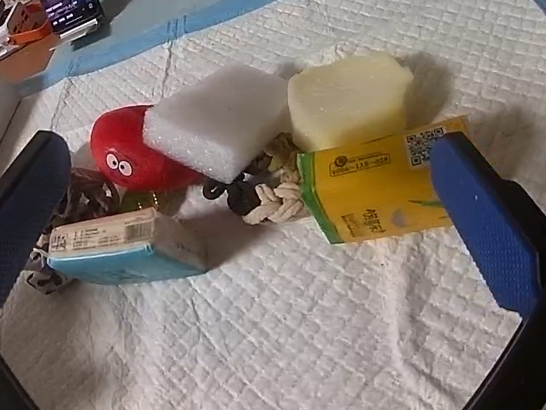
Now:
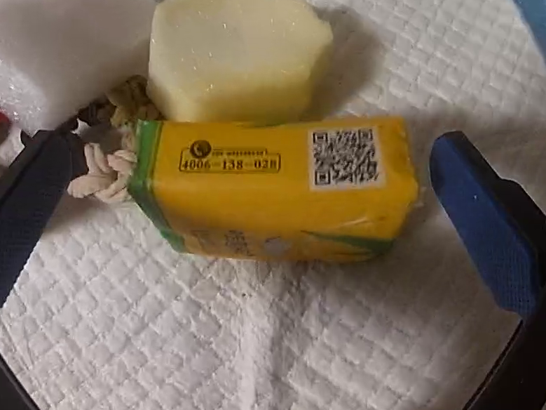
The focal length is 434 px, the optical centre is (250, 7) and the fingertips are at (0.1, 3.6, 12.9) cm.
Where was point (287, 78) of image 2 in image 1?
[388, 111]
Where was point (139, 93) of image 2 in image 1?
[287, 143]
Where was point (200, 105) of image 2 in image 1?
[333, 140]
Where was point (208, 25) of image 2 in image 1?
[326, 87]
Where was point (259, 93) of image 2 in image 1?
[370, 123]
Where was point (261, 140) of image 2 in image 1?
[376, 148]
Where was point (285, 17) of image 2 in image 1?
[378, 69]
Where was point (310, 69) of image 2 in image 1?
[402, 101]
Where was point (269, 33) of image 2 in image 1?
[369, 83]
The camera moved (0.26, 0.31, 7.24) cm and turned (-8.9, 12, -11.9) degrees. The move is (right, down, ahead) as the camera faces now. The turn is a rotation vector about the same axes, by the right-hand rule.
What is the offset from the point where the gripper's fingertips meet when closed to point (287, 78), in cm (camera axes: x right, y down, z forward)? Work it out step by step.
Match in image 1: (388, 111)
Lens distortion: too large to triangulate
Estimated depth ≈ 14.4 cm
Right of the camera = (x − centre x) × depth / focal length = (287 − 250) × 14.4 / 434 = 1.2 cm
Down from the camera = (y − centre y) × depth / focal length = (78 − 7) × 14.4 / 434 = 2.4 cm
Offset = (right, down, depth) − fingertips = (1.2, 2.4, 14.4) − (0.1, 3.6, 12.9) = (1.1, -1.2, 1.5) cm
Would closing now pinch that exact spot? no
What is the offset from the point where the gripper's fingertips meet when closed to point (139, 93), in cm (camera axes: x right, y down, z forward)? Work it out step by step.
Match in image 1: (287, 143)
Lens distortion: too large to triangulate
Estimated depth ≈ 15.8 cm
Right of the camera ≈ -4.2 cm
Down from the camera ≈ 3.2 cm
Offset = (right, down, depth) − fingertips = (-4.2, 3.2, 15.8) − (0.1, 3.6, 12.9) = (-4.3, -0.4, 2.9) cm
Would closing now pinch that exact spot? no
